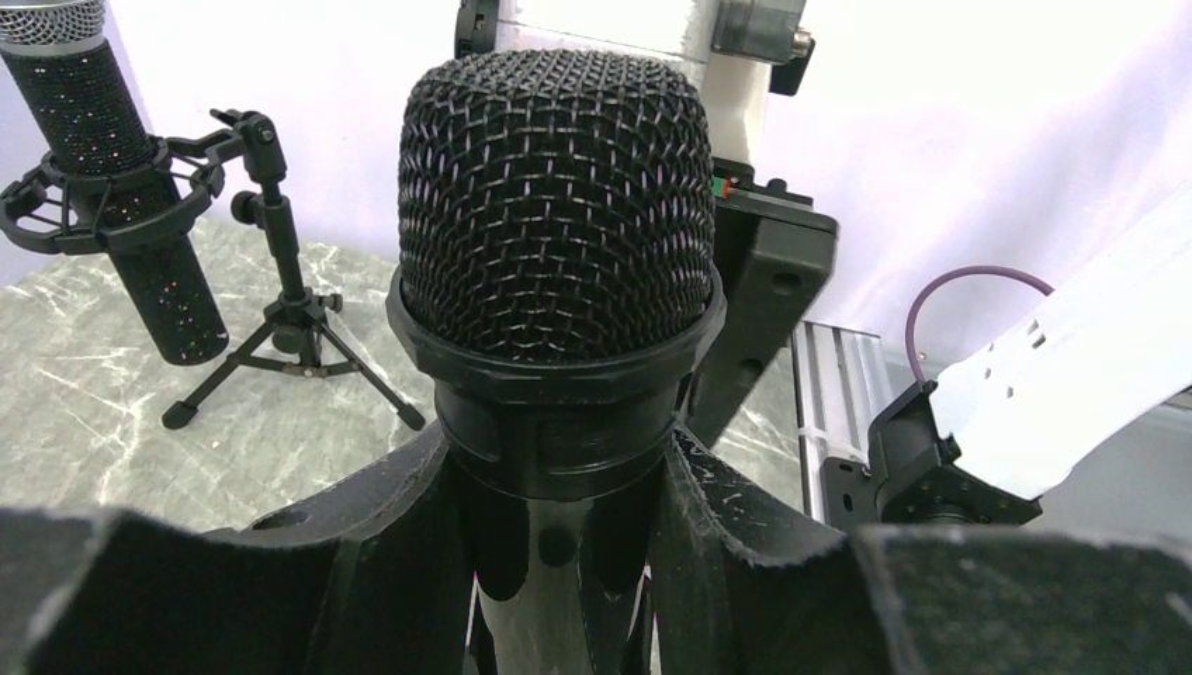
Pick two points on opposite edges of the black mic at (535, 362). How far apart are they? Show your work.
True span: about 3.9 cm
Endpoints: (415, 362), (697, 362)
Span in the image = 697 - 415 = 282 px
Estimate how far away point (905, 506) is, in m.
0.333
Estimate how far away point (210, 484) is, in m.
0.411
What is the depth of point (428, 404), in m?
0.492
